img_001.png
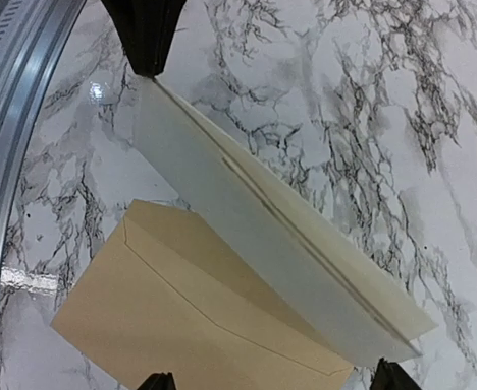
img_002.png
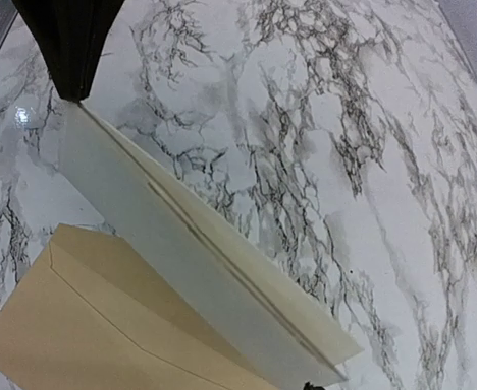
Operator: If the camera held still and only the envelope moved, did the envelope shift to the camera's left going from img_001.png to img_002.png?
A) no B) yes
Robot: B
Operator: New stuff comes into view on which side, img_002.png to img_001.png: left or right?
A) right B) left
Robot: B
